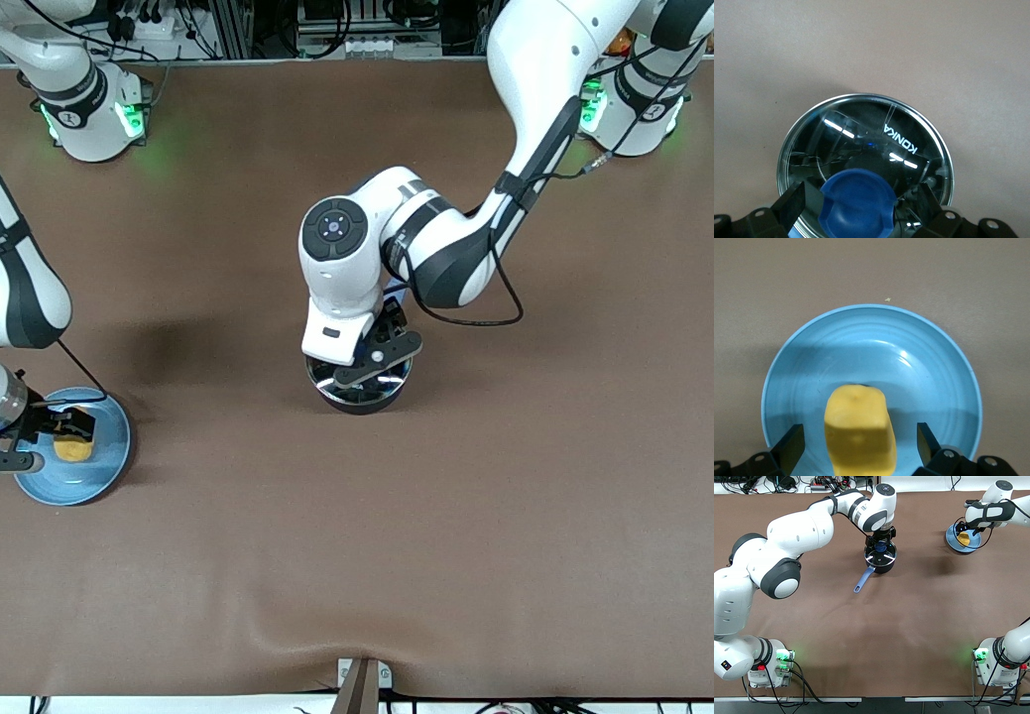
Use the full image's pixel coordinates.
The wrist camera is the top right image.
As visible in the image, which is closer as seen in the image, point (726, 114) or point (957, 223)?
point (957, 223)

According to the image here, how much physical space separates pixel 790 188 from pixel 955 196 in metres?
0.225

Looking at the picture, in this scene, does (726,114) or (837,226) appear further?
(726,114)

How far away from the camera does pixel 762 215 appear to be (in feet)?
0.334

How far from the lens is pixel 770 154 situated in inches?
10.84

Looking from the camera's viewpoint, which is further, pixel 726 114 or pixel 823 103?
pixel 726 114

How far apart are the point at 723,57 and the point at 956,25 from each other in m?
0.316

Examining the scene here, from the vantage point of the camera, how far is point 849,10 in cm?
24.6

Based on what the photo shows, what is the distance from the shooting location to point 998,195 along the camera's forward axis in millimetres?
262

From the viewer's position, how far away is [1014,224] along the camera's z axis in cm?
26.5

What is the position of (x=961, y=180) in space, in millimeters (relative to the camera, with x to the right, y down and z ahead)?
(122, 82, 263)

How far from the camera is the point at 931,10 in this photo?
0.241 metres

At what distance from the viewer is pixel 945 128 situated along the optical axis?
25.6 cm

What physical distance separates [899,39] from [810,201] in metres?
0.216

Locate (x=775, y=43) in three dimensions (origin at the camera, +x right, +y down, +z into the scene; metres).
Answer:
(-0.133, -0.104, 0.257)

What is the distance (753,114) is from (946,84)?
0.885 feet

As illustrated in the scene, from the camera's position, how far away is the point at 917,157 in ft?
0.601
